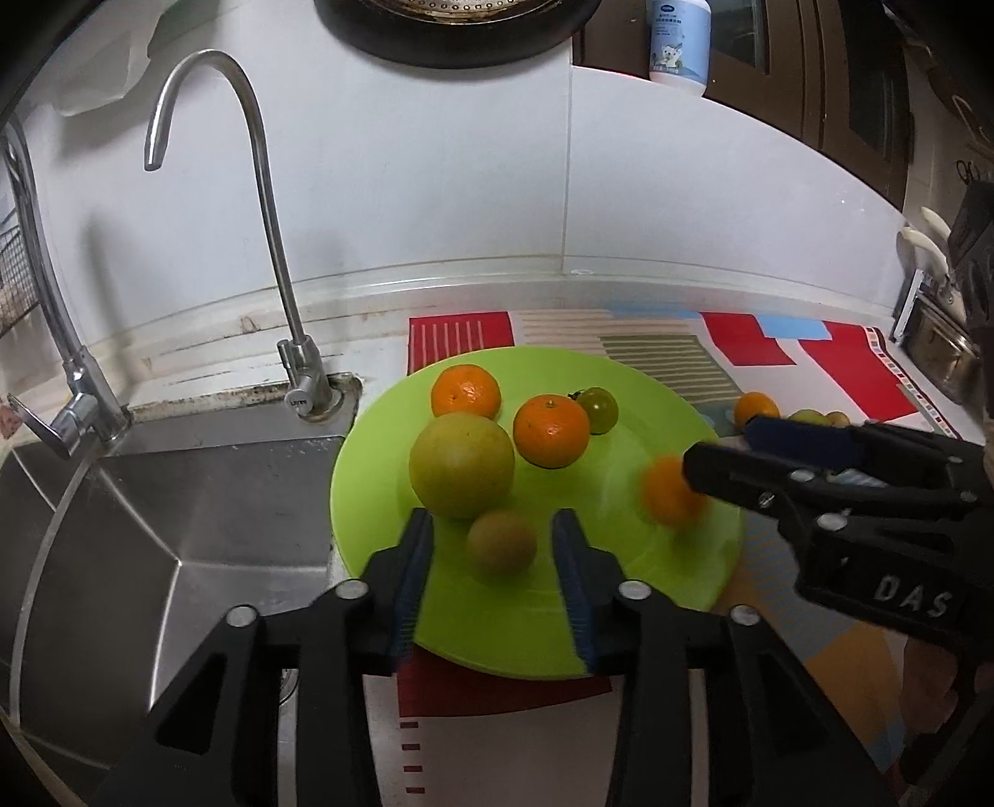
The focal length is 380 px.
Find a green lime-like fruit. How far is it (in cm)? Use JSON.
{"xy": [598, 401], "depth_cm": 21.9}
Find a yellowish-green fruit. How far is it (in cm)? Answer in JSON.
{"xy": [460, 464], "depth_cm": 16.1}
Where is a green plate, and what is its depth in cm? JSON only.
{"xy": [509, 626], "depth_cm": 13.6}
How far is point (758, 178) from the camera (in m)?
0.272
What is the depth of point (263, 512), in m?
0.215
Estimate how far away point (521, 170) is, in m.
0.270
